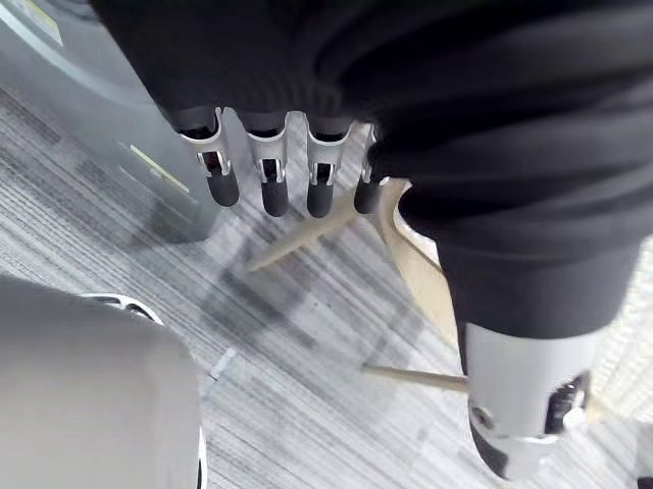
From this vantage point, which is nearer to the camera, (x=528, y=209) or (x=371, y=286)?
(x=528, y=209)

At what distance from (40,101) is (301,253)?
490mm

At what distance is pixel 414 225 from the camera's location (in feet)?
0.218

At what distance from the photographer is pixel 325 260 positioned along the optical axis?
2.302 ft

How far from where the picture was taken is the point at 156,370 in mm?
88

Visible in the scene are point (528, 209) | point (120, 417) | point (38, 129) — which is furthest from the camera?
point (38, 129)

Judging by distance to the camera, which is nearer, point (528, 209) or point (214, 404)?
point (528, 209)

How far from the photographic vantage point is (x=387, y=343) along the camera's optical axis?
729mm

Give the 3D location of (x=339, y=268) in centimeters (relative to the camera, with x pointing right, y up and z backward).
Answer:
(0.9, -3.3, -71.3)

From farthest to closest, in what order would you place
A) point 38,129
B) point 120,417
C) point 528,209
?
point 38,129, point 120,417, point 528,209

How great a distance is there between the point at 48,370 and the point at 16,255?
23.94 inches

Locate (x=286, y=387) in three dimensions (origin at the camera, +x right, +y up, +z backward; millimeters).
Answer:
(-98, -266, -615)

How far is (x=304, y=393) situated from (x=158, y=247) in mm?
400

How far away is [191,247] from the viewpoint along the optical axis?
1.927 ft

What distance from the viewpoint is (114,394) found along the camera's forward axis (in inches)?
2.82

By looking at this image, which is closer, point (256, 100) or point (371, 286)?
point (256, 100)

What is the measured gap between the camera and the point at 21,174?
1.635 ft

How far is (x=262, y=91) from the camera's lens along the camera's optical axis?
7.3cm

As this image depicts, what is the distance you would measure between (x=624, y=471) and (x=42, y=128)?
5.983 feet

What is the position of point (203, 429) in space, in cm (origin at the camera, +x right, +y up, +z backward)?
(-23.2, -30.9, -54.5)

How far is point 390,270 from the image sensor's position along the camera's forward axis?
2.529 feet

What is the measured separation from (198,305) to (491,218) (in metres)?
0.603

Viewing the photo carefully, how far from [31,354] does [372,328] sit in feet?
2.282
